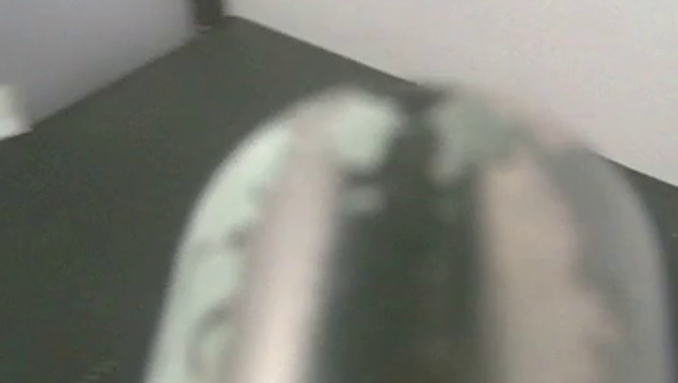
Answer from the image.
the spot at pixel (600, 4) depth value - 59.6 cm
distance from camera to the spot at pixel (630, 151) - 64.2 cm
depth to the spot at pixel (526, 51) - 65.8 cm
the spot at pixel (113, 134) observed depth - 68.5 cm
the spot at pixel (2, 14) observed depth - 70.4 cm
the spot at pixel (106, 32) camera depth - 79.5 cm
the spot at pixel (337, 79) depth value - 74.1 cm
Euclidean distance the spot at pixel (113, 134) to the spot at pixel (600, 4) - 39.9 cm
